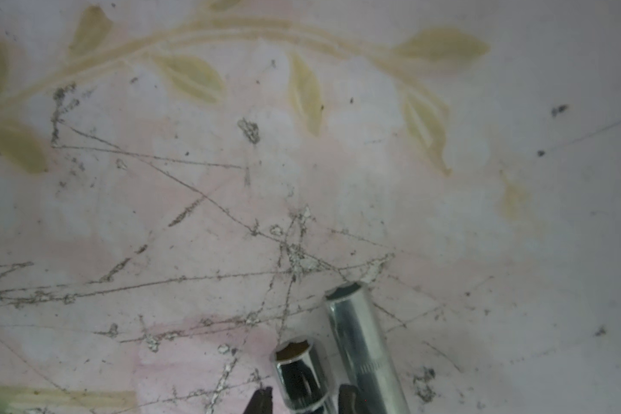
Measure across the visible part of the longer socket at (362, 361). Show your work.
Actual size ≈ 1.5 cm
Opposite edges: (345, 367), (388, 353)
Apparent size = √((388 − 345)² + (367 − 353)²) = 45 px
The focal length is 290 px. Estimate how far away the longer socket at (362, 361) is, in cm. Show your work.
Depth = focal length × actual size / apparent size = 290 × 1.5 / 45 = 9.7 cm
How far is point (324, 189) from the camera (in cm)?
10.7
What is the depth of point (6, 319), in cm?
12.9
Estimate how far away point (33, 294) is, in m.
0.126
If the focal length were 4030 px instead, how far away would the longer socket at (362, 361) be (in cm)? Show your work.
Depth = focal length × actual size / apparent size = 4030 × 1.5 / 45 = 134.3 cm
